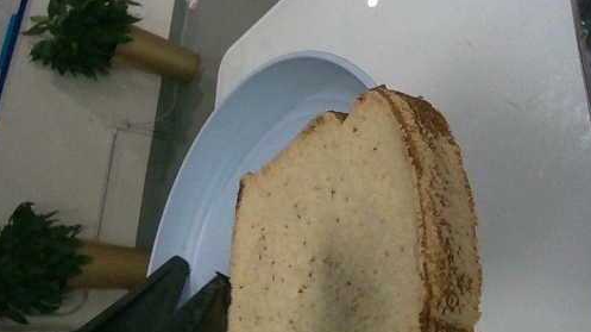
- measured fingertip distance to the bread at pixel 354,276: 17 mm
